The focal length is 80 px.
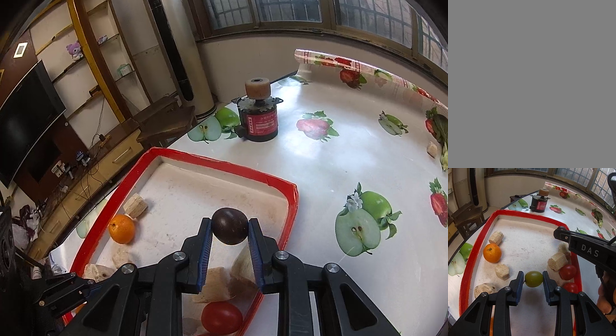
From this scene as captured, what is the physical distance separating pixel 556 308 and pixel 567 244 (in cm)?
14.0

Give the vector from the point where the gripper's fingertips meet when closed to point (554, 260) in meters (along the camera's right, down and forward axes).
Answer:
(0.039, -0.020, 0.007)

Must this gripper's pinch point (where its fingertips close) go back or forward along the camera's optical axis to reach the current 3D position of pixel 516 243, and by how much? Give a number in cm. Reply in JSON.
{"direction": "forward", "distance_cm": 4.0}

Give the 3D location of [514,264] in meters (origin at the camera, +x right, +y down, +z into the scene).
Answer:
(-0.033, 0.023, 0.147)

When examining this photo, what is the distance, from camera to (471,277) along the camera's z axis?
105mm

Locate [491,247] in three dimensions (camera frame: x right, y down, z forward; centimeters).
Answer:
(-6.9, -0.7, 12.2)

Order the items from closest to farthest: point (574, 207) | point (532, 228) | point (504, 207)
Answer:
point (532, 228), point (504, 207), point (574, 207)

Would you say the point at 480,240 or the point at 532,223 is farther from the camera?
the point at 532,223

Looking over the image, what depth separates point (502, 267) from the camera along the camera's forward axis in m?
0.122

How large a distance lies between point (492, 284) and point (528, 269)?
0.073m

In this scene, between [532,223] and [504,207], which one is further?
[504,207]

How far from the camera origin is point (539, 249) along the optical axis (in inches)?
6.93

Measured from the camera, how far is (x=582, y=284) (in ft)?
0.493

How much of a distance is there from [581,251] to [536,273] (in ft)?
0.230

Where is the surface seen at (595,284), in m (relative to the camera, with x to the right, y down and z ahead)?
(0.175, 0.090, 0.152)

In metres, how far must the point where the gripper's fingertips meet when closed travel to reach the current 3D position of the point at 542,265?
0.036

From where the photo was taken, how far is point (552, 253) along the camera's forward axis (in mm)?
177

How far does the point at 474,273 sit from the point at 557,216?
31.8 cm

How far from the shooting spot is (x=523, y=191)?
112.0cm

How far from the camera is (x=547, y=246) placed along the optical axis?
184mm

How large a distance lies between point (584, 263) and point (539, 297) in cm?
15.2

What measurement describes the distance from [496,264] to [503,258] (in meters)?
0.019

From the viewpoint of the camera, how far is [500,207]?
1.558 meters

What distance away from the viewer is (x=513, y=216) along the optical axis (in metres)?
0.198

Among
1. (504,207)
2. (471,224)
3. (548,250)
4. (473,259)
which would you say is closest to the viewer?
(473,259)

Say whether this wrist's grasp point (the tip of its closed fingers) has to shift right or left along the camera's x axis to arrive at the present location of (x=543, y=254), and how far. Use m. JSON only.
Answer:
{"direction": "right", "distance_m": 0.025}

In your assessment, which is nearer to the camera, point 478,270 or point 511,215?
point 478,270
